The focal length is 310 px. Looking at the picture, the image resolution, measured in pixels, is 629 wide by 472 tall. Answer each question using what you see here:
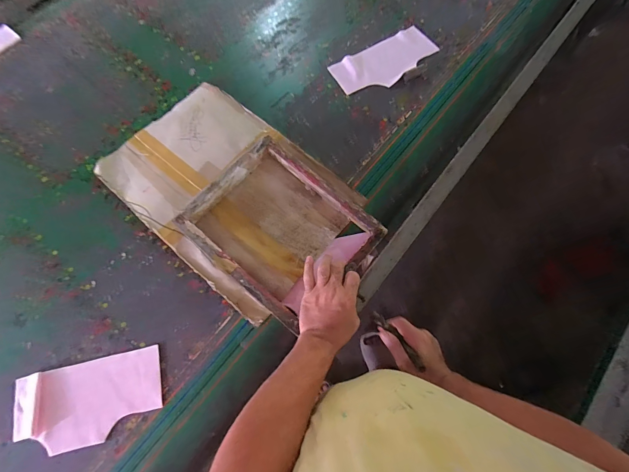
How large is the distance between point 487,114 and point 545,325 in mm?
1027

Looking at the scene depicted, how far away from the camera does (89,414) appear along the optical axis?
0.541 meters

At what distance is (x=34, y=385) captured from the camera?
55.6cm

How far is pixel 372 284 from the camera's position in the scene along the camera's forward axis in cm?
61.7

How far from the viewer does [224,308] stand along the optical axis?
0.605 metres

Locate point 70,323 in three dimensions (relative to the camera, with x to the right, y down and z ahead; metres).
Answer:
(-0.464, 0.167, 0.592)

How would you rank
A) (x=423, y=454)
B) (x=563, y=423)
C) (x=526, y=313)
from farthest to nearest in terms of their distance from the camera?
(x=526, y=313), (x=563, y=423), (x=423, y=454)

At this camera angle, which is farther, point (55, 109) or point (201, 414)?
point (55, 109)

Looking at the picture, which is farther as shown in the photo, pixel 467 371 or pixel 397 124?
pixel 467 371

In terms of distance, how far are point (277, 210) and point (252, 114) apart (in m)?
0.248

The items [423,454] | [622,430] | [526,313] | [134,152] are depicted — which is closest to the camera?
[423,454]

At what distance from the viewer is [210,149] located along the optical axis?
27.71 inches

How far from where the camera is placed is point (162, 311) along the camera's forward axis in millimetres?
603

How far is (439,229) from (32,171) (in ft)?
4.794

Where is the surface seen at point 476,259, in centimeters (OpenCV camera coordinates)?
(74.6, 10.9, 143.5)

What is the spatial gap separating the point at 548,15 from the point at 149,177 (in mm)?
1135

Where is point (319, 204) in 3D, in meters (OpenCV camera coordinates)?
(0.011, -0.068, 0.662)

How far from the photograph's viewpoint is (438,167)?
0.695 meters

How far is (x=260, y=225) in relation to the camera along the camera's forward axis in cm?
64.7

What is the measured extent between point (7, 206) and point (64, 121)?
236mm

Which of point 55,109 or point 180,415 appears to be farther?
point 55,109

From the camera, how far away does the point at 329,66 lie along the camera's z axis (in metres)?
0.798

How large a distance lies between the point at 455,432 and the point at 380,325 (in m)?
0.280
